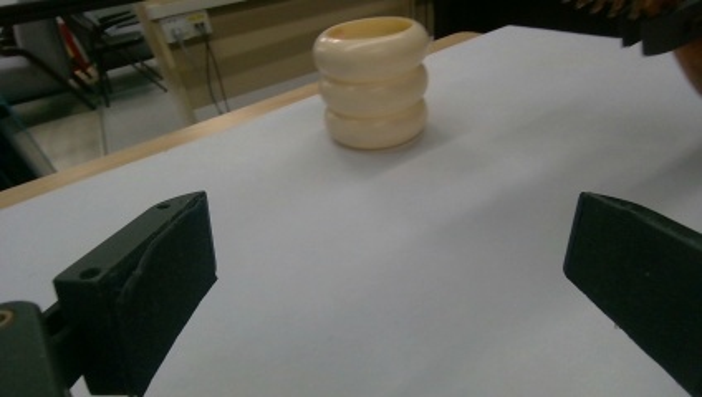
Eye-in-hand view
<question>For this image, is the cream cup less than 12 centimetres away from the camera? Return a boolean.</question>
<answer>false</answer>
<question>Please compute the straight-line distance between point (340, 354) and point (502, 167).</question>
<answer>20.2 centimetres</answer>
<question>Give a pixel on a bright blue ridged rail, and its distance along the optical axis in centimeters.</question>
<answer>not in this picture</answer>
